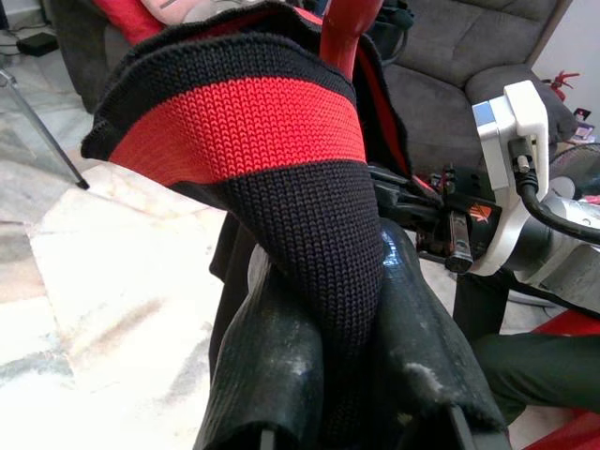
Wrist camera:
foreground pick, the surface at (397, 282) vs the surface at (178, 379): surface at (397, 282)
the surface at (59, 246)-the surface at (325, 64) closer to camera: surface at (325, 64)
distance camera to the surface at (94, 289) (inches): 40.4
